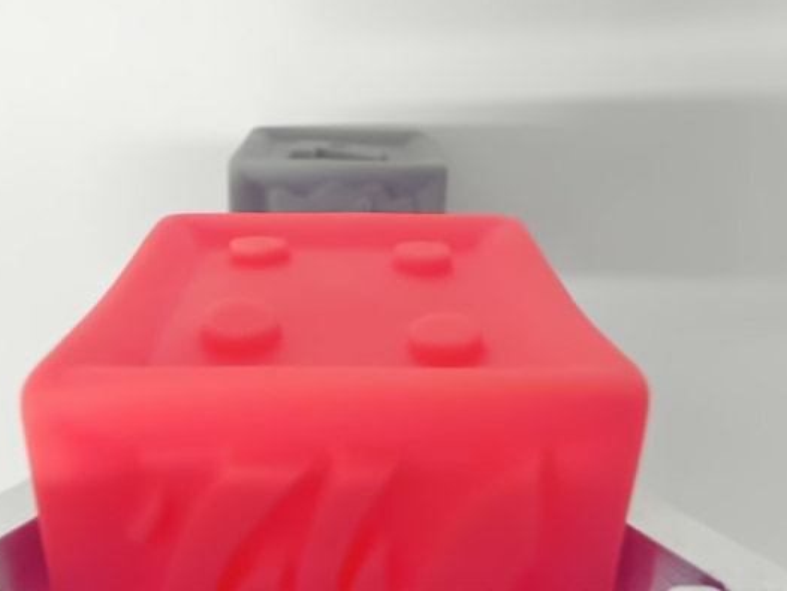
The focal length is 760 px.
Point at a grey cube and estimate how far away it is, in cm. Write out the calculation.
Position in the image: (285, 168)
Opposite edges: (231, 169), (445, 169)
Size in the image = 445 - 231 = 214 px
Actual size ≈ 5.3 cm
Depth = focal length · actual size / size in the image = 760 · 5.3 / 214 = 18.8 cm
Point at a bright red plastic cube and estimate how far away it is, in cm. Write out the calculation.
Position in the image: (301, 403)
Opposite edges: (24, 402), (645, 402)
Size in the image = 645 - 24 = 621 px
Actual size ≈ 5.6 cm
Depth = focal length · actual size / size in the image = 760 · 5.6 / 621 = 6.9 cm
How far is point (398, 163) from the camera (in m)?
0.188
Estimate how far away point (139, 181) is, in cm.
24.1
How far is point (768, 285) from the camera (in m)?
0.253
